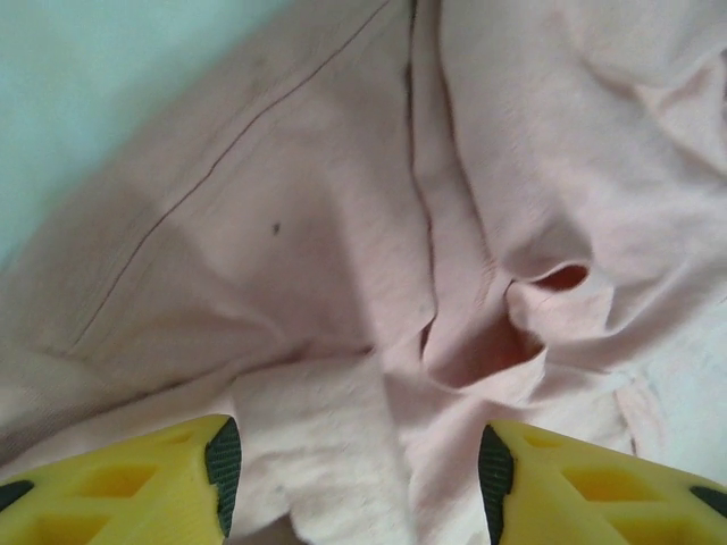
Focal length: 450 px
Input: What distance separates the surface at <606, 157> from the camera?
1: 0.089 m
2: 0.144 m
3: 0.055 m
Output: 2
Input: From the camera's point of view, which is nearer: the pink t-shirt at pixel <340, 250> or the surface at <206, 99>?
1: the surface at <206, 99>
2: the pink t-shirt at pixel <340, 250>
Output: 1
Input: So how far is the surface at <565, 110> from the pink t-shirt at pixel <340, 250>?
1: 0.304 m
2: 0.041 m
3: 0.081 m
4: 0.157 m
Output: 3
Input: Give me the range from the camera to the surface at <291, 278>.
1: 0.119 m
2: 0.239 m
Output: 1
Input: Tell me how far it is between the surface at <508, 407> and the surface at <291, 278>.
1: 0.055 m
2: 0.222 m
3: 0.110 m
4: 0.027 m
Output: 3
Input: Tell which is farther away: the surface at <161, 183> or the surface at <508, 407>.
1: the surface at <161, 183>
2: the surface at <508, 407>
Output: 2
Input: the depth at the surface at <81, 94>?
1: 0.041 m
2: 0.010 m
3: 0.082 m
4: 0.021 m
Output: 3
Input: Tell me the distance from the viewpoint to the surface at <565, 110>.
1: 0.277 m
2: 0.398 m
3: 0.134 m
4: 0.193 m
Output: 3
